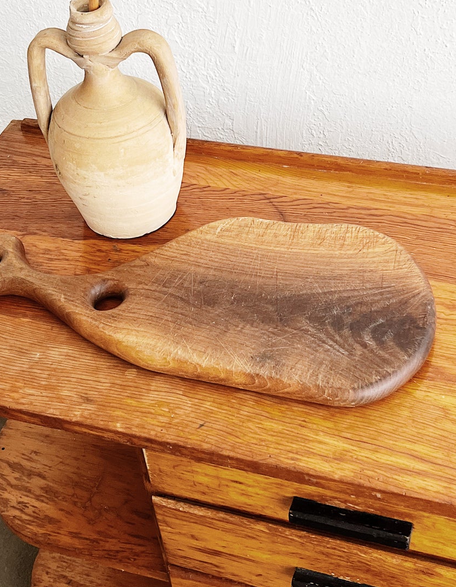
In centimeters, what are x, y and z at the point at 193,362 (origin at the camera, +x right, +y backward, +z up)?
(-3, -84, -7)

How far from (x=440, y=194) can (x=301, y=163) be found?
192 millimetres

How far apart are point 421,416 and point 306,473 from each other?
13 centimetres

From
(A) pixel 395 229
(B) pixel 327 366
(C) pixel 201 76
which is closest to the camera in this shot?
(B) pixel 327 366

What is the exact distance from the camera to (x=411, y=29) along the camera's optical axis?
1032 mm

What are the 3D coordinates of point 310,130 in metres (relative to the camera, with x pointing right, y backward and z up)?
(0.12, -1.19, 0.24)

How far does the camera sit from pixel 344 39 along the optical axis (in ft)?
3.50

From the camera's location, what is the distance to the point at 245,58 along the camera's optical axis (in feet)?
3.74

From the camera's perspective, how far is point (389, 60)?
42.1 inches

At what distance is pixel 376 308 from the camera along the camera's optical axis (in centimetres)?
86

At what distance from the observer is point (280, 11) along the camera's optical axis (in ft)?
3.52

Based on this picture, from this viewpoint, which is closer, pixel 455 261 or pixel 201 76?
pixel 455 261

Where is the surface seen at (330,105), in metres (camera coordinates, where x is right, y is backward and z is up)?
(0.15, -1.15, 0.27)

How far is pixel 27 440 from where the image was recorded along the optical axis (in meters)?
1.30

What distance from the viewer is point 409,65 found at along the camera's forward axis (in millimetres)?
1066

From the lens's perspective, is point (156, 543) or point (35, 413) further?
point (156, 543)

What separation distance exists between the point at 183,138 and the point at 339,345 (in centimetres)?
32

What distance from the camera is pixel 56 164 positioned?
3.16ft

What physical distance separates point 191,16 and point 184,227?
12.4 inches

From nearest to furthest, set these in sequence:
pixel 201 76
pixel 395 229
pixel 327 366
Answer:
pixel 327 366 < pixel 395 229 < pixel 201 76

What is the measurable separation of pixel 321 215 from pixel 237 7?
314 millimetres

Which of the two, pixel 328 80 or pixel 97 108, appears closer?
pixel 97 108

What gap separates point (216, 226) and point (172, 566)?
417 mm
